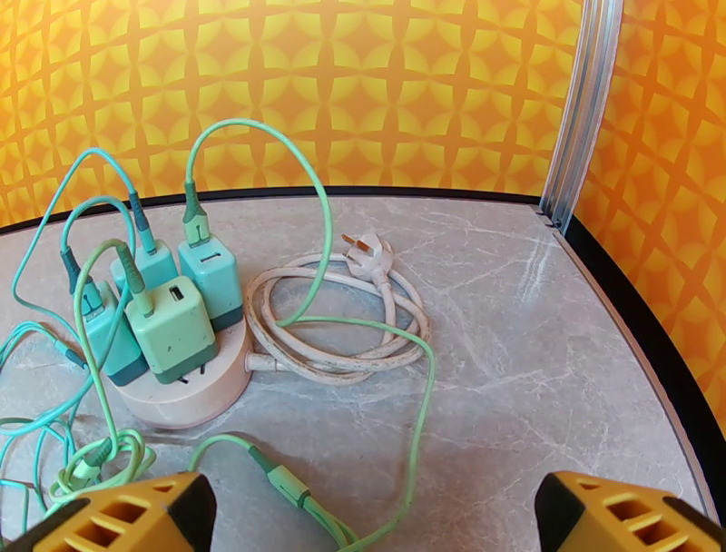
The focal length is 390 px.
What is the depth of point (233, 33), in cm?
30.4
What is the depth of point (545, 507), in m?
0.083
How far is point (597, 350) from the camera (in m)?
0.262
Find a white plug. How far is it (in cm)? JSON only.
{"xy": [368, 257], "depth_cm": 28.4}
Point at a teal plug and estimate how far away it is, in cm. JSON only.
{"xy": [208, 263], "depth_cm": 18.9}
